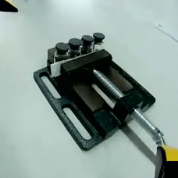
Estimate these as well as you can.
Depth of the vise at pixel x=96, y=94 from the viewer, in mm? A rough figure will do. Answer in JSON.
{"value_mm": 218}

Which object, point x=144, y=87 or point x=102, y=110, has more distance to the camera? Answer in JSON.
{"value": "point x=144, y=87"}

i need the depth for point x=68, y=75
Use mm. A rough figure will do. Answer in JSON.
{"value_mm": 219}

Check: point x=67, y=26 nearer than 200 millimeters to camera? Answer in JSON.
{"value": false}

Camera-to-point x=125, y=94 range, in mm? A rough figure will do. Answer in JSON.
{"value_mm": 208}

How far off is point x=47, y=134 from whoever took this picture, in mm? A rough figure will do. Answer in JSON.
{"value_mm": 196}

